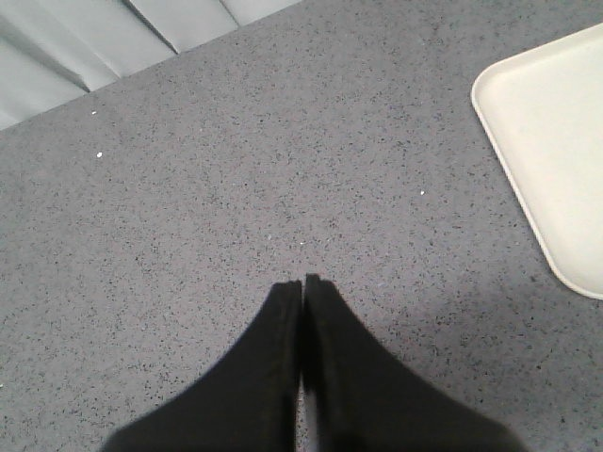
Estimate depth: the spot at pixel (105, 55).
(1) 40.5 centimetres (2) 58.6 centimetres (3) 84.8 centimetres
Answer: 2
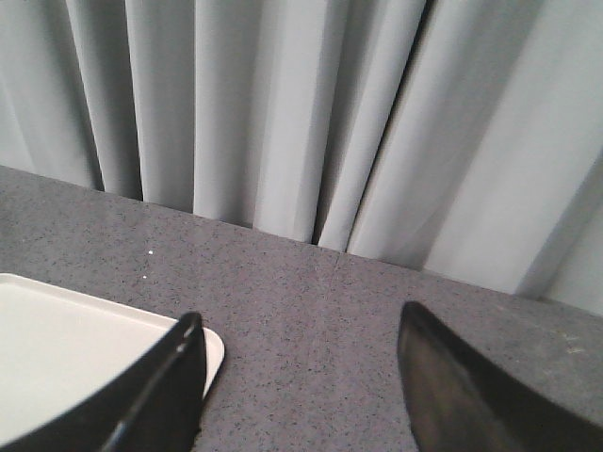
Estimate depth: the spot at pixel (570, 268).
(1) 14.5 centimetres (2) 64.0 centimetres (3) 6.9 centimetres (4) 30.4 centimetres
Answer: 2
